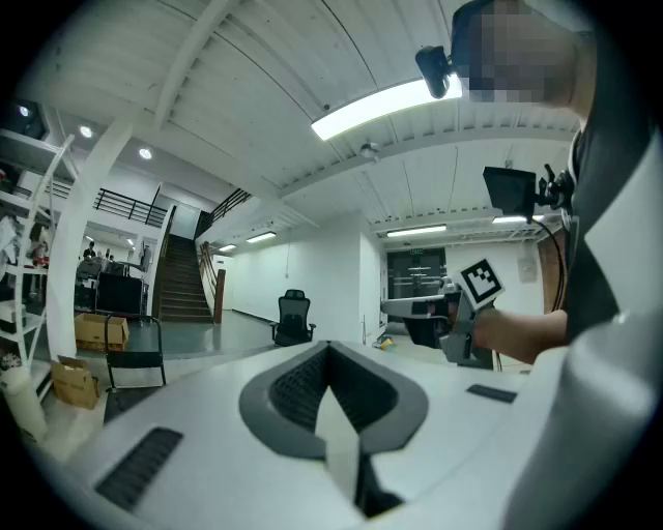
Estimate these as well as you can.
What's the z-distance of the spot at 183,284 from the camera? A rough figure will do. 334 centimeters
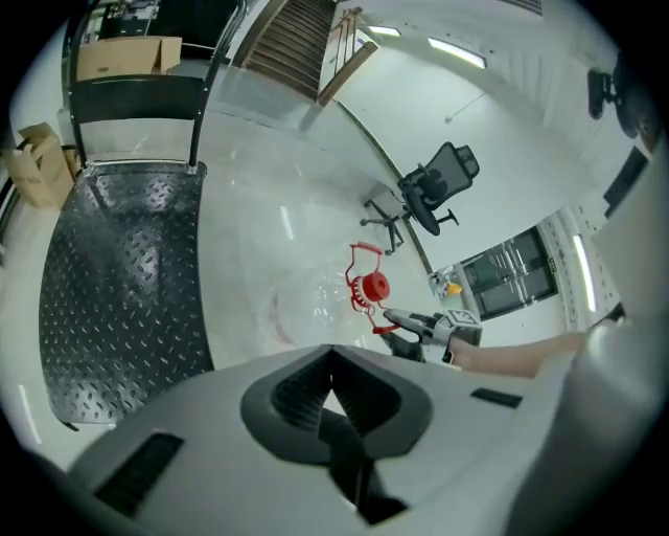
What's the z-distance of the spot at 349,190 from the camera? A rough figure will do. 145 centimeters
